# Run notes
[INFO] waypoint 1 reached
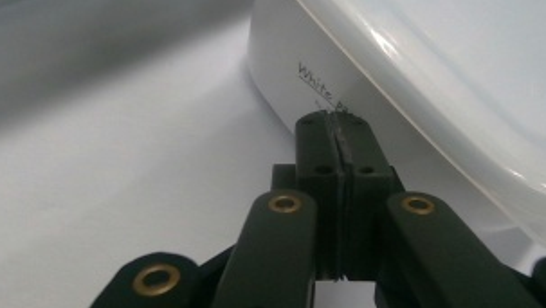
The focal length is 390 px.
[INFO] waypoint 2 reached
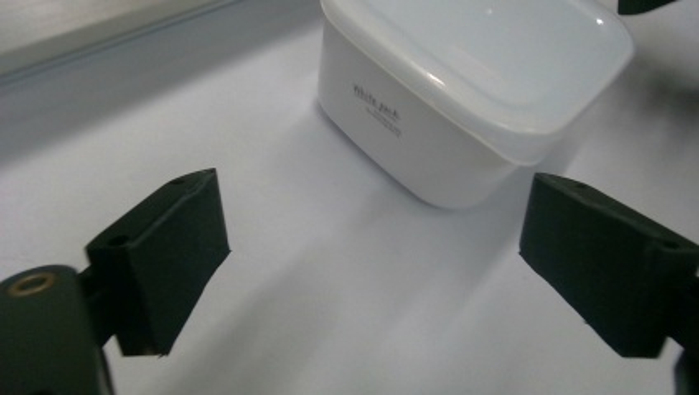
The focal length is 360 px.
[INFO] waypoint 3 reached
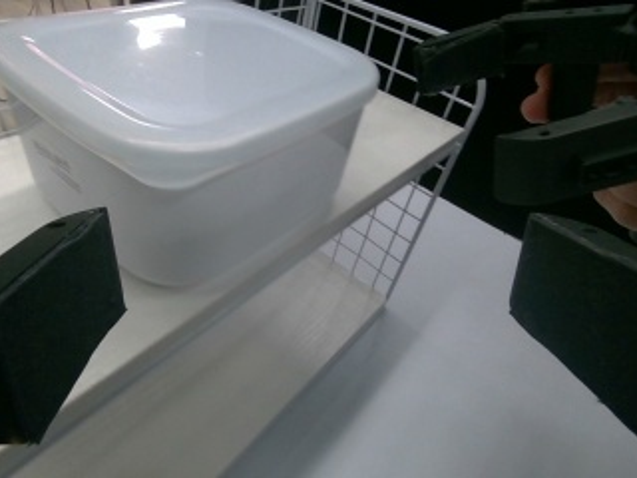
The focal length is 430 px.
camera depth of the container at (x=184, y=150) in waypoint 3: 4.8 inches.
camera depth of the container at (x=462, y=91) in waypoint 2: 4.7 inches.
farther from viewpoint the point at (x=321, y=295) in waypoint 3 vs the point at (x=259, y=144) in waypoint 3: The point at (x=321, y=295) in waypoint 3.
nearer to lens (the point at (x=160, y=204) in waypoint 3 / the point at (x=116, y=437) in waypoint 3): The point at (x=160, y=204) in waypoint 3.
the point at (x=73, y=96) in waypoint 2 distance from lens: 6.6 inches.
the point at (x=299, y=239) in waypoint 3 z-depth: 7.5 inches.
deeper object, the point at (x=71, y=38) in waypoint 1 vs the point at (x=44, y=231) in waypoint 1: The point at (x=71, y=38) in waypoint 1.
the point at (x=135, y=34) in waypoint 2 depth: 7.5 inches.
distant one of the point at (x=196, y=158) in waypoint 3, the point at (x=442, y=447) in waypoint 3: The point at (x=442, y=447) in waypoint 3.
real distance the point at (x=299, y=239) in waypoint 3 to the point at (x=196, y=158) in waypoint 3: 3.0 inches.
